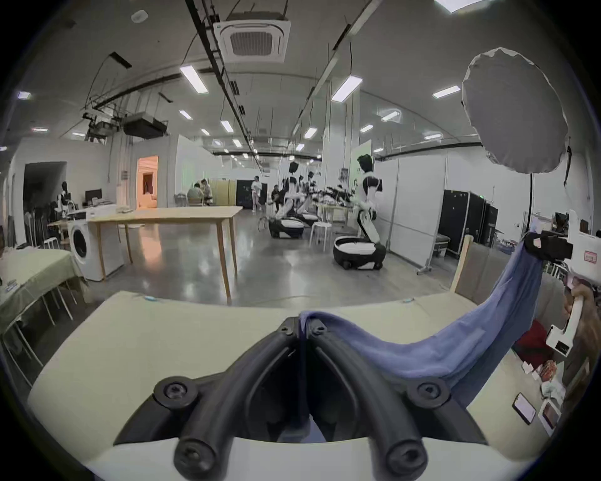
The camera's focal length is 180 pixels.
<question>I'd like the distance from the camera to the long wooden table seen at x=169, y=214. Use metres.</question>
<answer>1.290 metres</answer>
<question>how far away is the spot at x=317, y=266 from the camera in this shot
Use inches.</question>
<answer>92.4 inches</answer>
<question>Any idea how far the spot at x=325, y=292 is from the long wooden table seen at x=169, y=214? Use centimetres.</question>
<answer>165.9 centimetres</answer>
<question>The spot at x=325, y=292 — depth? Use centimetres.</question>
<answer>175.2 centimetres</answer>
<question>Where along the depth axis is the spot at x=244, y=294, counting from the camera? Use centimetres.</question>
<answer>160.6 centimetres</answer>
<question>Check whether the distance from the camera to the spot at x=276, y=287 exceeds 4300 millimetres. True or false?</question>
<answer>False</answer>
